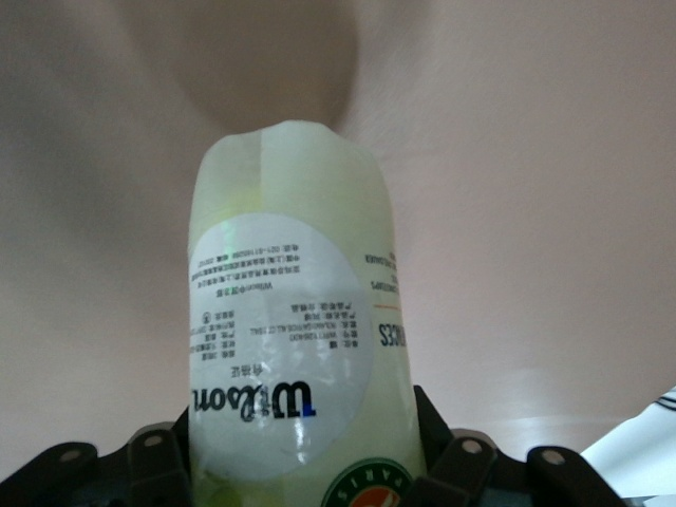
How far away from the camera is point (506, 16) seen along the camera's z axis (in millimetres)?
160

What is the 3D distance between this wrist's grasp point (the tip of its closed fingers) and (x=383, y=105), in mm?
137

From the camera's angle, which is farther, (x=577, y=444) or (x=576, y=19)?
(x=577, y=444)

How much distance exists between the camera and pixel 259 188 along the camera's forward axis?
11.7 centimetres

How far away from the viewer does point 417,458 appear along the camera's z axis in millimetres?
116

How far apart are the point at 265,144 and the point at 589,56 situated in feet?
0.488

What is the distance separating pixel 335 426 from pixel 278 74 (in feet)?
0.461

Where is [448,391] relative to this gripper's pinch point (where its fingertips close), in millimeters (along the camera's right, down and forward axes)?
(126, 81, 276)

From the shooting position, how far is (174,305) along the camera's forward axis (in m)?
0.292

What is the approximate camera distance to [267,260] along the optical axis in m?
0.111

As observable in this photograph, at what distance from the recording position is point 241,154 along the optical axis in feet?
0.402

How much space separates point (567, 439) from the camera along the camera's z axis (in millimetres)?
619

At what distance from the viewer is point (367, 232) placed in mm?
123

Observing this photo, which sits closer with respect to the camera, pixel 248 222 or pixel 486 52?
pixel 248 222

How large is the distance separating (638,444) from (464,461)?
807 mm

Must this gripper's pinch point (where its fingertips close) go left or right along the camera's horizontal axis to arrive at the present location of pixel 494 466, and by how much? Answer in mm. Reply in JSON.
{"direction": "right", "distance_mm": 50}

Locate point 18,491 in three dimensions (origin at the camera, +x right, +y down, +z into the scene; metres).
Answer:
(-0.072, 0.052, 0.091)

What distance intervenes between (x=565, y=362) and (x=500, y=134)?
0.987 feet

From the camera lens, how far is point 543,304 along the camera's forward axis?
0.322 meters

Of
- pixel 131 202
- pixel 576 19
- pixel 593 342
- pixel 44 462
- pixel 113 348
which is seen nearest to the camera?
pixel 44 462

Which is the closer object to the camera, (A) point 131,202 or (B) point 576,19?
(B) point 576,19

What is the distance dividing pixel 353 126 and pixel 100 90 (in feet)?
0.361

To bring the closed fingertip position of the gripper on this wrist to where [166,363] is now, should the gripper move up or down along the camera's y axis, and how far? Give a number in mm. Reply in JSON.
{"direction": "down", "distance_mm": 30}

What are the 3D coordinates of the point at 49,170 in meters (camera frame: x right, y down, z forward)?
(-0.144, -0.043, 0.201)

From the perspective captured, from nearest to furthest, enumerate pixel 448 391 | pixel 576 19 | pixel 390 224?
pixel 390 224, pixel 576 19, pixel 448 391

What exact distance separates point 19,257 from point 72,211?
59 millimetres

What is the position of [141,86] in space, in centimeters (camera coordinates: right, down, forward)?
(-8.5, -7.3, 17.2)
